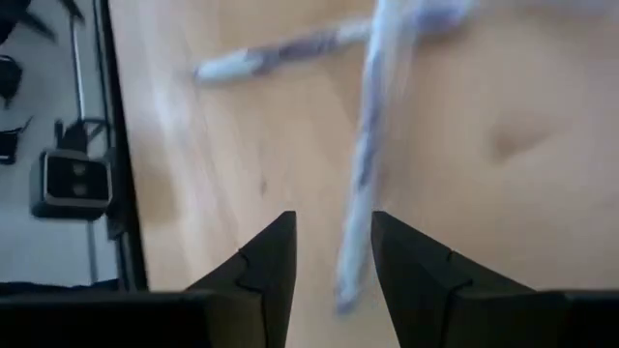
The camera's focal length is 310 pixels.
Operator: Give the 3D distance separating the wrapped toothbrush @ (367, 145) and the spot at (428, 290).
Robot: 9.1 cm.
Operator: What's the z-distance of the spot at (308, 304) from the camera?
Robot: 15.3 cm.
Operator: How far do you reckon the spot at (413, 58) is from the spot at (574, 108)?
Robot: 6.6 cm.
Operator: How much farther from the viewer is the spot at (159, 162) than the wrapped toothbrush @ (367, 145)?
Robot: 8.9 cm.
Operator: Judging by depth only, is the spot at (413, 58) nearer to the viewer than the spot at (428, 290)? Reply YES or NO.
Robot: NO.
